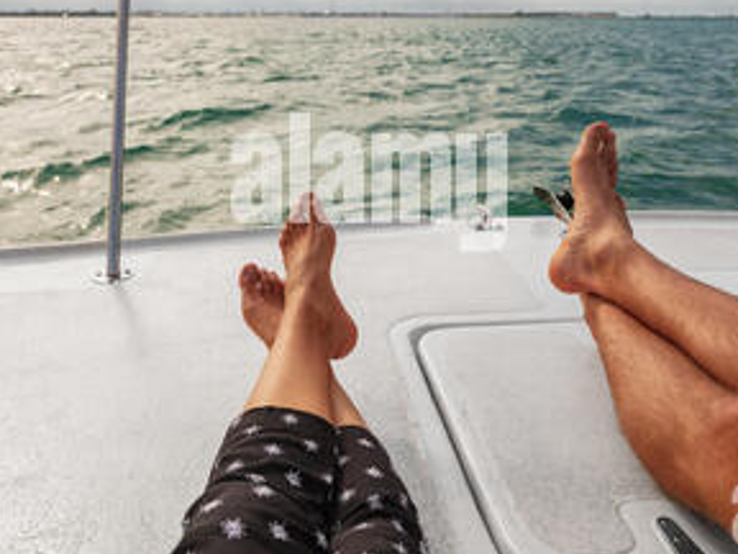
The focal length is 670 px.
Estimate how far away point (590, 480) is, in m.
0.84
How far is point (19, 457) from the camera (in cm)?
88.9
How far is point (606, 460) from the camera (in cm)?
86.9
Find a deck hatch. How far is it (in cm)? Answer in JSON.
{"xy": [552, 452], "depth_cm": 88.5}
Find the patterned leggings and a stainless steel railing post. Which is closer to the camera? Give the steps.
Patterned leggings: at (301, 503), depth: about 68.2 cm
Stainless steel railing post: at (119, 139), depth: about 138.4 cm
Depths: 68.2 < 138.4
Answer: patterned leggings
